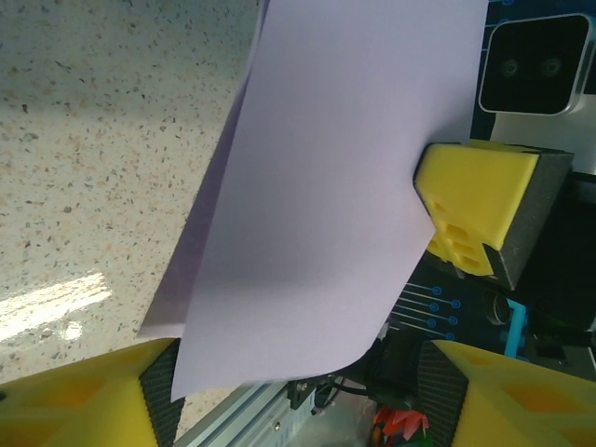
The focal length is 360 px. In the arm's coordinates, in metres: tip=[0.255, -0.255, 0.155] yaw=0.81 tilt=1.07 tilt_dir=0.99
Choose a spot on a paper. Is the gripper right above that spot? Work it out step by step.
Paper: pixel (321, 232)
Spot straight below the gripper: (248, 336)
Offset right in the image ≈ 0.023 m
Offset up in the image ≈ 0.026 m
Image right, in the arm's axes = (cos(yaw), sin(yaw)) = (cos(0.81), sin(0.81)) = (0.689, 0.724)
Image up, in the arm's axes = (-sin(yaw), cos(yaw)) = (-0.724, 0.689)
Move = offset right * image right + offset up * image up = 0.023 * (0.689, 0.724) + 0.026 * (-0.724, 0.689) = (-0.003, 0.035) m
Target = tip + move = (0.255, -0.255) + (-0.003, 0.035) = (0.252, -0.220) m
Length of the move = sqrt((-0.003)^2 + 0.035^2) = 0.035 m
Lined up (within 0.02 m)? 0.035 >= 0.02, so no
